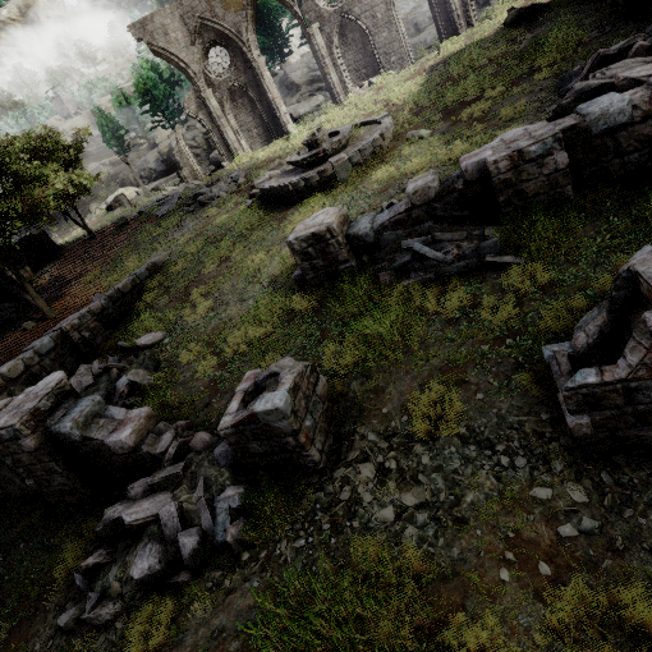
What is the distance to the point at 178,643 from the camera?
491 centimetres

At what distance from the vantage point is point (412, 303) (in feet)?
26.3

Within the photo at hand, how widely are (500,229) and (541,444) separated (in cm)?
478

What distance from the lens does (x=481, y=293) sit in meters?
7.63

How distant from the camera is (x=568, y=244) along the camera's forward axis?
7.22 meters

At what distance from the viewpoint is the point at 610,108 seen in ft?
23.5

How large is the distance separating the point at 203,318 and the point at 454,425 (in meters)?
8.86

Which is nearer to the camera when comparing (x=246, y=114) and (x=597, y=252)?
(x=597, y=252)

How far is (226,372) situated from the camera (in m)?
9.65

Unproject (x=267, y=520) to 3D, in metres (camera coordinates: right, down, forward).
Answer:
(-0.84, 2.79, 6.00)

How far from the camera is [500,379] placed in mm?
6165

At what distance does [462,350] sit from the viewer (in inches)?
270

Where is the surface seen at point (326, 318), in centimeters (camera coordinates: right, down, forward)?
(0, -18, 939)

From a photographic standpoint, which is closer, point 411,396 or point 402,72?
point 411,396

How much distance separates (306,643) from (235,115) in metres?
29.6

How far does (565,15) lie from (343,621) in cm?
2129

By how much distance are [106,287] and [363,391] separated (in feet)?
55.6

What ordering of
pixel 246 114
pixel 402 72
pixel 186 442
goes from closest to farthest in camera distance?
pixel 186 442 → pixel 402 72 → pixel 246 114

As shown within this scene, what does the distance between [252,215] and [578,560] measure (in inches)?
633

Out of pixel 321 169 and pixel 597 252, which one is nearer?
pixel 597 252

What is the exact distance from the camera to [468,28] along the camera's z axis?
23.2 m

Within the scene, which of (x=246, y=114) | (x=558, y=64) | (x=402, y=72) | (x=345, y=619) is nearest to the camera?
(x=345, y=619)

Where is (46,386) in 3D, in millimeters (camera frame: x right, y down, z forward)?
(-5780, 1238, 8401)
